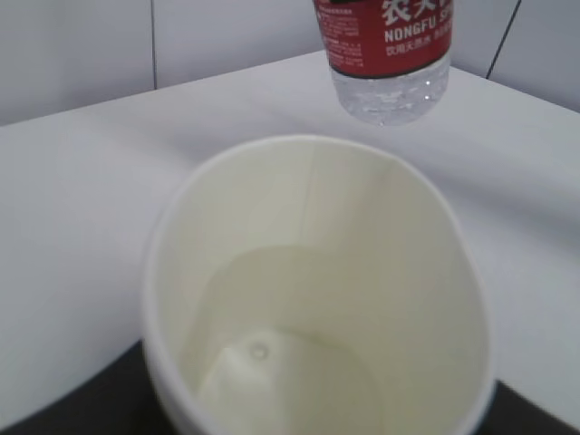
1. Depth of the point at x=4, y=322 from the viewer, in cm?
18.4 cm
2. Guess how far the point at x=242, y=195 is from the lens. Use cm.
10.9 cm
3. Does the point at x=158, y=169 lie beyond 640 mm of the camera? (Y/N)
N
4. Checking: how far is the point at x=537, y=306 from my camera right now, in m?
0.245 m
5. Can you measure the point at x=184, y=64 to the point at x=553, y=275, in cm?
35.9 cm
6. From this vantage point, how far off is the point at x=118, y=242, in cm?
23.4 cm
